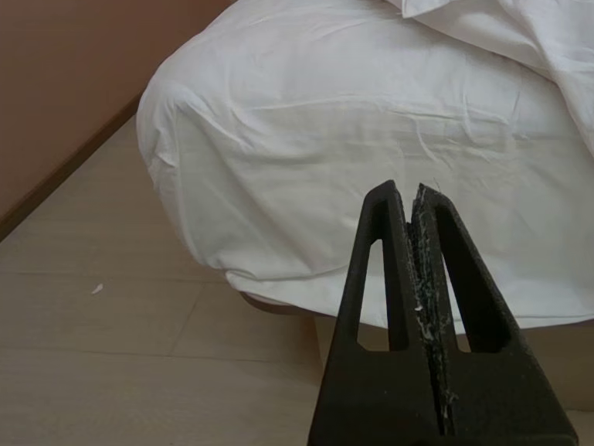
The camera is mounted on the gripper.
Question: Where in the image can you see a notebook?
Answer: no notebook in view

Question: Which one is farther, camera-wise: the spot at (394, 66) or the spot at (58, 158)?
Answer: the spot at (58, 158)

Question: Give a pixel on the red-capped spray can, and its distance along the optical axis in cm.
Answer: not in this picture

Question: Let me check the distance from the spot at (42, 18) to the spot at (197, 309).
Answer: roughly 97.3 centimetres

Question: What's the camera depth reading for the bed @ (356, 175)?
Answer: roughly 51.0 centimetres

